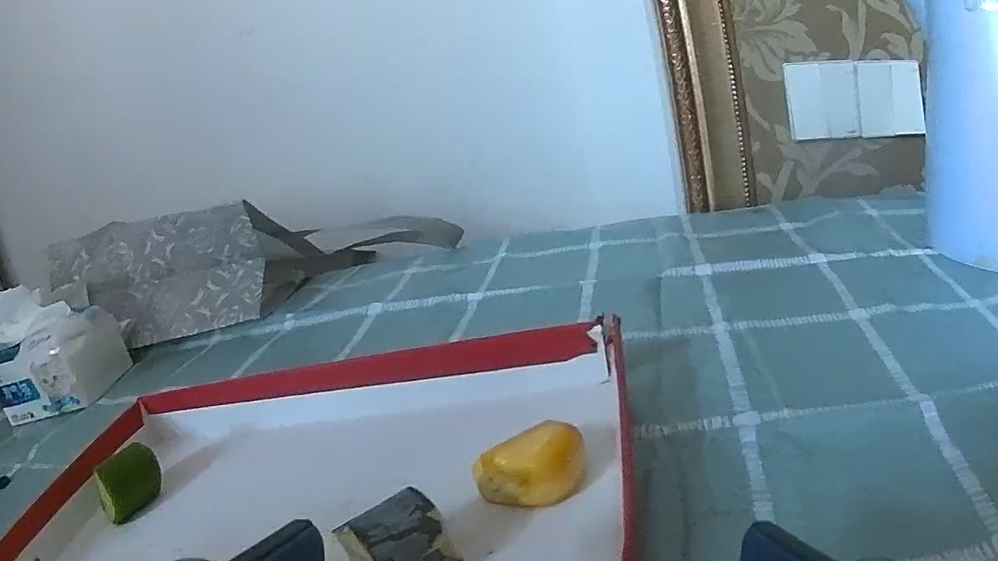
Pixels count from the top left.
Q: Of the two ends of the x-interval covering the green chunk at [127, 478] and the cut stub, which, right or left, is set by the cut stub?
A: right
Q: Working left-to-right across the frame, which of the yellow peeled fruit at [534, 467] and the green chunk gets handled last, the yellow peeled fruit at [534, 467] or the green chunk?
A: the yellow peeled fruit
